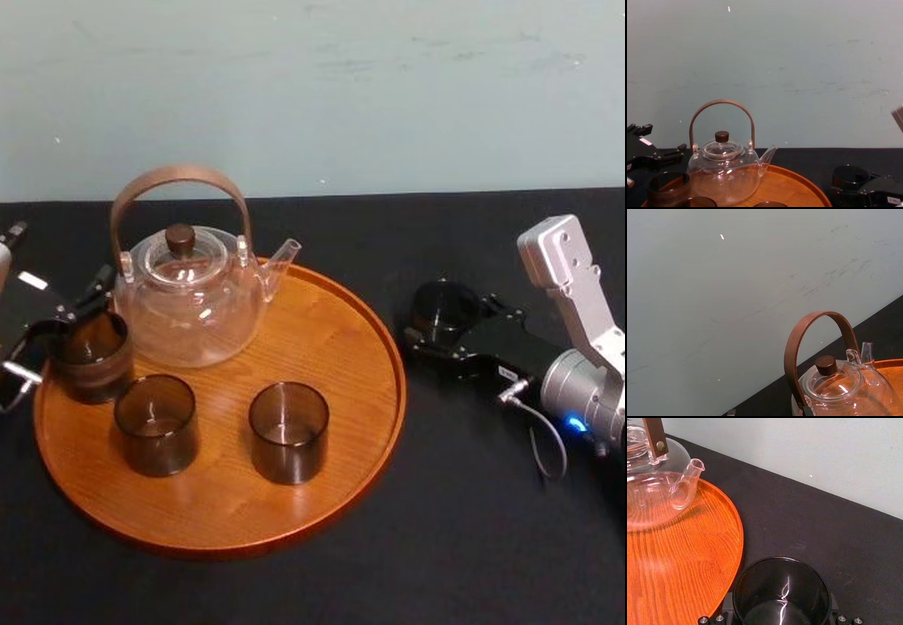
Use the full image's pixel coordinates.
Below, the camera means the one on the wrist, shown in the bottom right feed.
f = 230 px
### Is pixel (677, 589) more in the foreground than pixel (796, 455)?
yes

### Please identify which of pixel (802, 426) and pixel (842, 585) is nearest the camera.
pixel (842, 585)

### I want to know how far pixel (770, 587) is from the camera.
about 18.9 cm

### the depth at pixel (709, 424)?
about 46.8 cm

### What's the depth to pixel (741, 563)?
about 24.0 cm

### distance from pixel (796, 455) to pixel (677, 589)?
about 27.4 cm

